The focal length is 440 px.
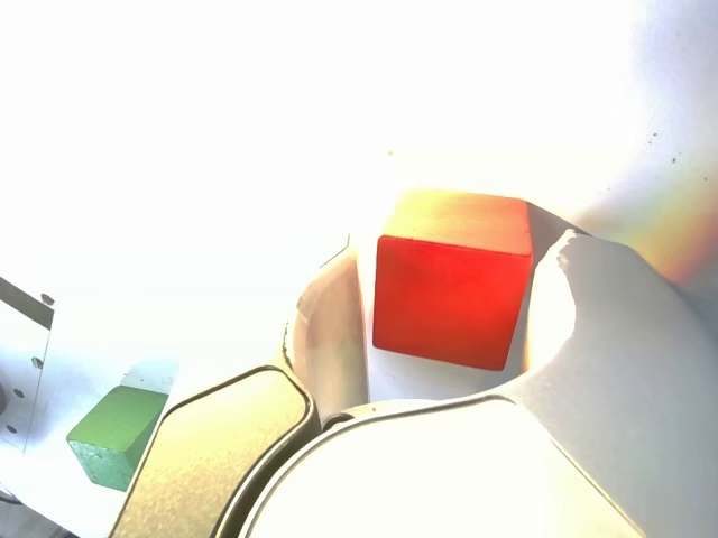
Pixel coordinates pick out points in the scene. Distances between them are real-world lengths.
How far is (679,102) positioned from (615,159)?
20 mm

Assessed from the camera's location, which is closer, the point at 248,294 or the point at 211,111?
the point at 211,111

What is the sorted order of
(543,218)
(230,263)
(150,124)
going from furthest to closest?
1. (230,263)
2. (150,124)
3. (543,218)

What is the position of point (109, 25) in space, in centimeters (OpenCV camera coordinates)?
(-8.7, -8.6, 15.2)

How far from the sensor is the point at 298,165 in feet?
0.520

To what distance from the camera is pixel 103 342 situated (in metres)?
0.246

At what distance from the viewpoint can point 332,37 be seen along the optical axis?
5.28 inches

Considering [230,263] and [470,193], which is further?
[230,263]

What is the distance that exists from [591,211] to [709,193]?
0.031 metres

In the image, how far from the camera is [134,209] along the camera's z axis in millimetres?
191

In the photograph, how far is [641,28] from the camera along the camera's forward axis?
0.370 ft

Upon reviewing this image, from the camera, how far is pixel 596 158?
0.130m

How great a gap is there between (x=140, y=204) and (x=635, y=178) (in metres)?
0.186

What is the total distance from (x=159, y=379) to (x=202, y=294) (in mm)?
79

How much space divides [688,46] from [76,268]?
259 millimetres

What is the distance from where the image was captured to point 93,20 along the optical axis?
15.3 centimetres

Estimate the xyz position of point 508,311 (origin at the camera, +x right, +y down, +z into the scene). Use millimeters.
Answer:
(41, 11, 116)

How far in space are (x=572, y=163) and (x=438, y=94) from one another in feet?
0.151

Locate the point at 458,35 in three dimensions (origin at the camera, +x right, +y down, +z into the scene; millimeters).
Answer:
(29, -67, 125)

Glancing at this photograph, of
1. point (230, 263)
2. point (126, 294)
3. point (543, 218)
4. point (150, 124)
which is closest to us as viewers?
point (543, 218)

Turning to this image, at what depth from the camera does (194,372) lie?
23.7cm

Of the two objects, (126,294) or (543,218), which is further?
(126,294)

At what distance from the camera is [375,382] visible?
20.0 cm
